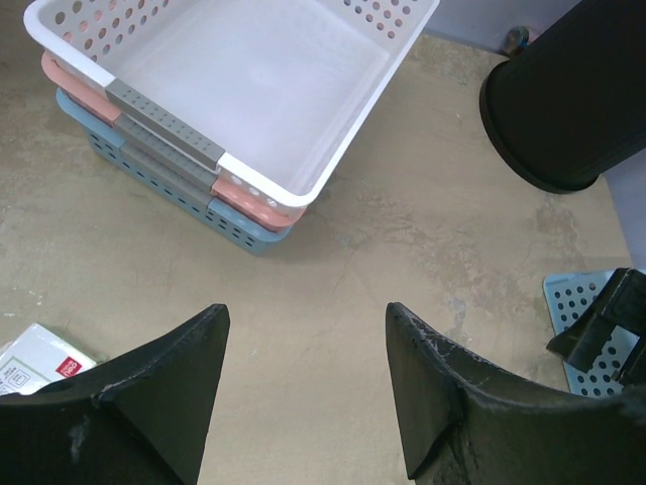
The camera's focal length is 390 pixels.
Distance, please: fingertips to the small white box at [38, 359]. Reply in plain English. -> The small white box at [38, 359] is 9.7 inches away.
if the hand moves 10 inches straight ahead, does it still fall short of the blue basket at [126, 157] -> no
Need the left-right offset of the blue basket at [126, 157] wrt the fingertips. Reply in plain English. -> Probably 6.0 inches left.
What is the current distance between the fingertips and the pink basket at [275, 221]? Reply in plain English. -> Estimated at 5.8 inches.
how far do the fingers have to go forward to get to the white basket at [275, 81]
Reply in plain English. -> Still 11.5 inches.
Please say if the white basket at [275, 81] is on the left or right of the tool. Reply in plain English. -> My answer: left.
